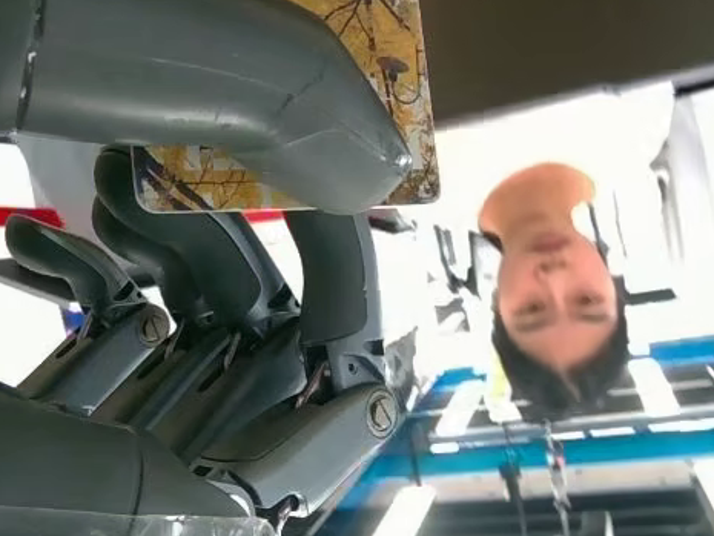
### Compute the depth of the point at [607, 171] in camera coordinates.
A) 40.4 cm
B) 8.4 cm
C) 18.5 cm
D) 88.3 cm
D

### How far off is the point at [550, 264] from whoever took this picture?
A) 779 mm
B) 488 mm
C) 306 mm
A

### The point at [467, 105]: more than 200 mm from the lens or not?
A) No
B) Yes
B

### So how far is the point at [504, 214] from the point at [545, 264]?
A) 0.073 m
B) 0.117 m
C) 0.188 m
B

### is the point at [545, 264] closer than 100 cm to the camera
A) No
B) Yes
B

